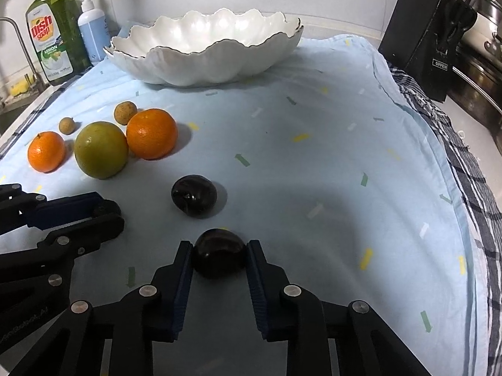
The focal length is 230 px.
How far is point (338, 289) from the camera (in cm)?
10.9
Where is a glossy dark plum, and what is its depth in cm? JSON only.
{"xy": [218, 258], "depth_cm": 10.9}
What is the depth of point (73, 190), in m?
0.177
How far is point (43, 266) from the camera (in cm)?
8.3
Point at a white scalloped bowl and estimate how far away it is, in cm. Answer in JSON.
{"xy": [204, 66], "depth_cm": 21.4}
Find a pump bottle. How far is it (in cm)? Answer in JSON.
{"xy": [91, 27], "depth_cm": 33.7}
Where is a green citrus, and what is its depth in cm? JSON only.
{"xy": [100, 150], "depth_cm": 16.2}
